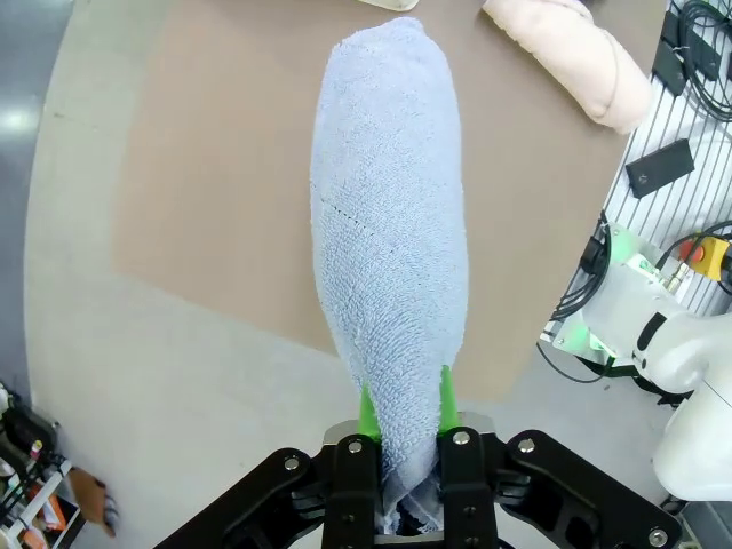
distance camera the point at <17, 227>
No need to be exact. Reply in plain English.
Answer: From where the picture was taken, the point at <17, 227> is about 141cm away.
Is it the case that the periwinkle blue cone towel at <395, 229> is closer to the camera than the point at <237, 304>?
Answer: Yes
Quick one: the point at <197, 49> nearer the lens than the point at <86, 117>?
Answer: Yes
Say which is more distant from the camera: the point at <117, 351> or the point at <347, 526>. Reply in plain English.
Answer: Checking the point at <117, 351> against the point at <347, 526>, the farther from the camera turns out to be the point at <117, 351>.
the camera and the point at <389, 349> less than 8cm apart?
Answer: No
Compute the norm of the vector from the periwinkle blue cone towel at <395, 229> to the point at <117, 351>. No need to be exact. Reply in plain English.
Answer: In the real scene, the periwinkle blue cone towel at <395, 229> and the point at <117, 351> are separated by 182cm, point to point.
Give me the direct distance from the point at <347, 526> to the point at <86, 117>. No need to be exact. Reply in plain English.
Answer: Measured point to point, the point at <347, 526> and the point at <86, 117> are 171cm apart.
